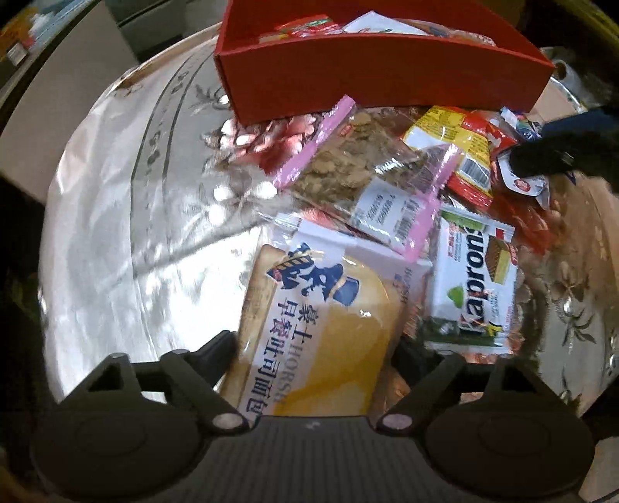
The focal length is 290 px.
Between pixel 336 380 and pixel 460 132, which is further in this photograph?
pixel 460 132

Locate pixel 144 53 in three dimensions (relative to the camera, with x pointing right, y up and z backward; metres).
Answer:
(-0.508, 0.645, -0.571)

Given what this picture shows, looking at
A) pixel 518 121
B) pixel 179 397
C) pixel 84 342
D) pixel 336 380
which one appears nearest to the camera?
pixel 179 397

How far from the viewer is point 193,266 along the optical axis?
168 mm

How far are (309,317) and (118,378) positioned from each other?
0.09 meters

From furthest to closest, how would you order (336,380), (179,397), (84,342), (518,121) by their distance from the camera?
(518,121) > (84,342) > (336,380) > (179,397)

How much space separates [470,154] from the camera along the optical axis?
15.8cm

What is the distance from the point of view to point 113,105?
22.8 centimetres

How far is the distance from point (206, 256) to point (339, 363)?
103 millimetres

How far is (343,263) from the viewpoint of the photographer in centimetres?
14.0

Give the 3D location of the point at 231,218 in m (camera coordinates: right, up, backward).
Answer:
(-0.051, 0.031, -0.176)

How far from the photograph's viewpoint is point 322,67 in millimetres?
158

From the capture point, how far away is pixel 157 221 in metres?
0.18

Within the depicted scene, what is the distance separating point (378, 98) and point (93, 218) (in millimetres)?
250

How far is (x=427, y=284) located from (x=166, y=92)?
0.30 m

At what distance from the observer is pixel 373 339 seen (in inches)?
5.13

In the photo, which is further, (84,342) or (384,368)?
(84,342)

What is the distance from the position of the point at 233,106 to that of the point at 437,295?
0.607 ft

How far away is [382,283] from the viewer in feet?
0.45

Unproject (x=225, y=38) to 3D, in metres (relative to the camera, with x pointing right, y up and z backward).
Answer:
(-0.061, 0.162, -0.148)

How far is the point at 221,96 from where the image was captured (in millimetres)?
218

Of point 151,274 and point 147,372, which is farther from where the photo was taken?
point 151,274

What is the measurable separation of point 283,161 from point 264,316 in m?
0.11
